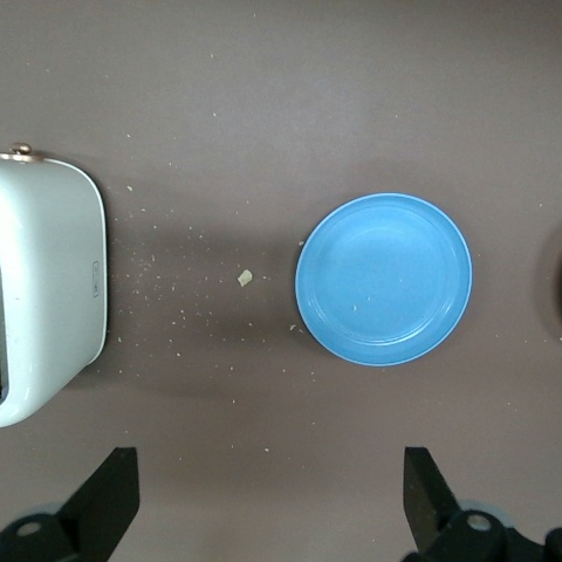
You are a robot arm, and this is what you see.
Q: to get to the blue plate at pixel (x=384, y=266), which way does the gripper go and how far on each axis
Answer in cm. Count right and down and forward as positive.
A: (10.5, -5.4, 36.4)
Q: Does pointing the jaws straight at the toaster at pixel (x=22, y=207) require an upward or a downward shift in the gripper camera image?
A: up
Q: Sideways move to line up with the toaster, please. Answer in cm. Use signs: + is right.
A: -20.3
